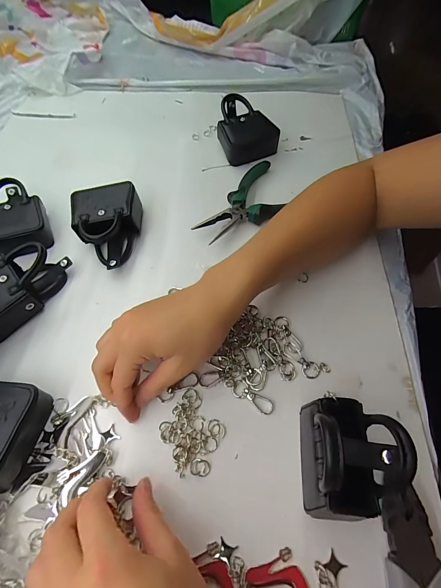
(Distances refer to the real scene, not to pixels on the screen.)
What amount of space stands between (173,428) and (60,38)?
76.4 centimetres

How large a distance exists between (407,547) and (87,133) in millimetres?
628

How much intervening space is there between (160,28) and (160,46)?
29 mm

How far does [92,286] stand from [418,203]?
34.2cm

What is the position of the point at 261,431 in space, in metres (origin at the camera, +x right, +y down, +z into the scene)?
(0.035, 0.117, 0.264)

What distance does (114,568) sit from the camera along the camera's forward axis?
6.15 inches

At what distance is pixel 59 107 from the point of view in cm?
53.3

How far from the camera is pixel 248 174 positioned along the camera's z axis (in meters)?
0.422

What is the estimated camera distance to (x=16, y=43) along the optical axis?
60.8 cm

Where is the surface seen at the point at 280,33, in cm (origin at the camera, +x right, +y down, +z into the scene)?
(11.3, -49.5, 58.7)

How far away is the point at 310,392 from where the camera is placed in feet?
0.918

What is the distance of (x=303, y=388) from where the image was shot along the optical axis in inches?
11.08

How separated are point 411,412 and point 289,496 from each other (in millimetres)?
128

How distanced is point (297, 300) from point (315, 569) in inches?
8.51

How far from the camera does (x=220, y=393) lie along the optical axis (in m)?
0.281

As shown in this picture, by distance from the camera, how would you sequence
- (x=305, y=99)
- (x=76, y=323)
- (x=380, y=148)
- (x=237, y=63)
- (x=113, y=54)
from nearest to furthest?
(x=76, y=323), (x=380, y=148), (x=305, y=99), (x=237, y=63), (x=113, y=54)

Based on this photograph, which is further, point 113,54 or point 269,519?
point 113,54

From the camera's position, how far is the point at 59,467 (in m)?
0.246

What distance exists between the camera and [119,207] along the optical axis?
0.352 meters

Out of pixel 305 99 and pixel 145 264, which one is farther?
pixel 305 99

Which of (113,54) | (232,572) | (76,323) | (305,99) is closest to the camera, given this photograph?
(232,572)

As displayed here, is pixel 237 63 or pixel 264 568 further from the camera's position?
pixel 237 63

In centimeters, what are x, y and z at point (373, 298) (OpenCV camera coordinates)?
(16.1, 0.4, 32.4)
